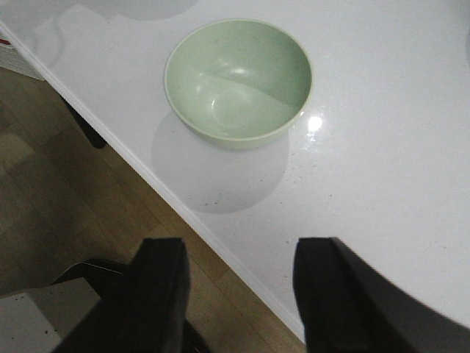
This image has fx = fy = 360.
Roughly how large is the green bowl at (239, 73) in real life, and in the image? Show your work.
True size ≈ 12.5 cm
Edges: (180, 42), (294, 119)
Apparent size = √((294 - 180)² + (119 - 42)²) = 138 px
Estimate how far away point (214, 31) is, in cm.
34.5
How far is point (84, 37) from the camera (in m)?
0.420
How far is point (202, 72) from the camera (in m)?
0.360
